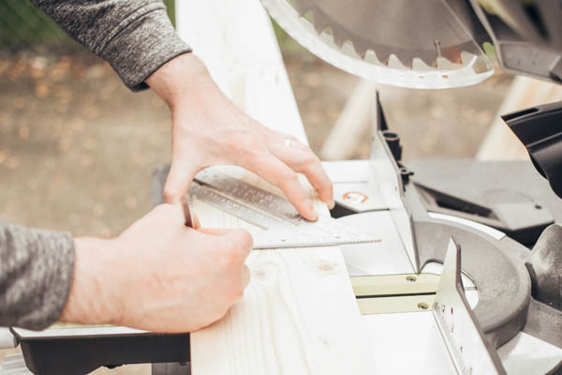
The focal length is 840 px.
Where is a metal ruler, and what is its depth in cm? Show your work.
Position in the image: (272, 215)
Opposite edges: (191, 185), (378, 241)
Span in pixels = √((378 - 191)² + (241 - 185)²) = 195 px
Actual span ≈ 18.0 cm
Distance from the camera = focal length · actual span / span in pixels = 840 · 18.0 / 195 = 77.5 cm
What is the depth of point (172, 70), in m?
0.837
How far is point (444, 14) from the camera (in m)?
0.673
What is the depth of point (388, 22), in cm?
69.2
